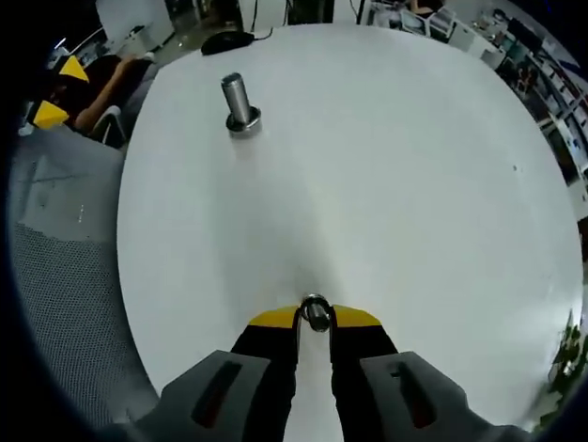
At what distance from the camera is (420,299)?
0.437ft

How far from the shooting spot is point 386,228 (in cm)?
15.2

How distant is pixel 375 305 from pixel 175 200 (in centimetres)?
20.3

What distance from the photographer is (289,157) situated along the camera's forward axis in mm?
176

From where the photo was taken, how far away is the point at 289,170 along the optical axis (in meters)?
0.17

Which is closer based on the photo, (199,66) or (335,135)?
(335,135)

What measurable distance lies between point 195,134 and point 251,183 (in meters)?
0.10

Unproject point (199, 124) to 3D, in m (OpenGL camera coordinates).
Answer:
(-0.115, 0.114, -0.198)

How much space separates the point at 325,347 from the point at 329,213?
0.352 feet

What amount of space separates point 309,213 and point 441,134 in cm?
20.1

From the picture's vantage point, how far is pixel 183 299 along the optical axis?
5.67 inches

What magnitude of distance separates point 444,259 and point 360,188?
10.5 cm

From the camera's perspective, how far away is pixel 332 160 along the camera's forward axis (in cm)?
17.3

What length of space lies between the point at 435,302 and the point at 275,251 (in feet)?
0.48

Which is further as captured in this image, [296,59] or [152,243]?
[296,59]

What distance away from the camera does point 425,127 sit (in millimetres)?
183

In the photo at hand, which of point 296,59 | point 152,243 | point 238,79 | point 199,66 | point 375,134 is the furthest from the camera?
point 199,66

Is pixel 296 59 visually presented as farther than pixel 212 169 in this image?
Yes

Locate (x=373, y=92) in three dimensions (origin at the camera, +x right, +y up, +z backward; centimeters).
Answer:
(9.9, 16.6, -20.1)

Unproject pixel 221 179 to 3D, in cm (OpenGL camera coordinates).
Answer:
(-6.8, 3.9, -17.4)

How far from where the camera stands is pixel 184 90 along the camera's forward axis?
0.23m

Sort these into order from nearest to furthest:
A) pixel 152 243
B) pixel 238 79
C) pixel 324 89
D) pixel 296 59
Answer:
pixel 238 79 → pixel 152 243 → pixel 324 89 → pixel 296 59

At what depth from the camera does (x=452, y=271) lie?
0.448ft
